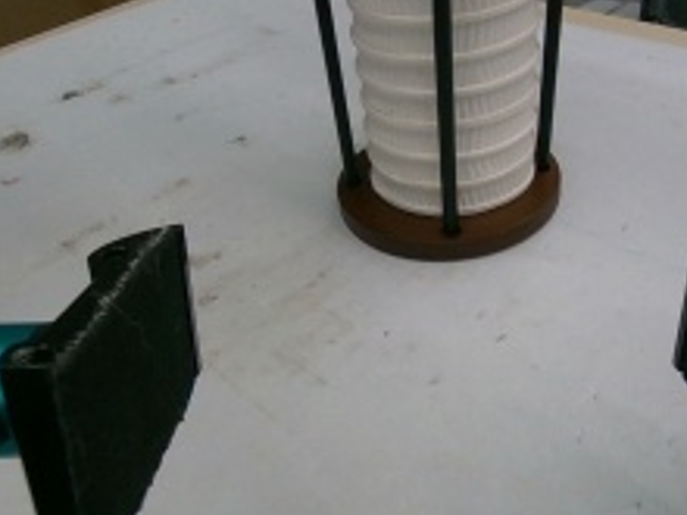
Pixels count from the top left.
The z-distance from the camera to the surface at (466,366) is 9.7 inches.
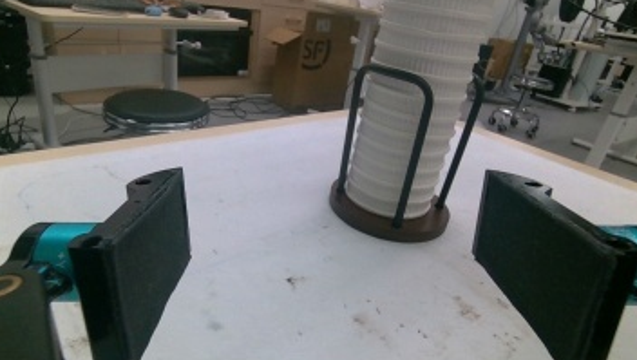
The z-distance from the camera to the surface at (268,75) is 116.0 inches.
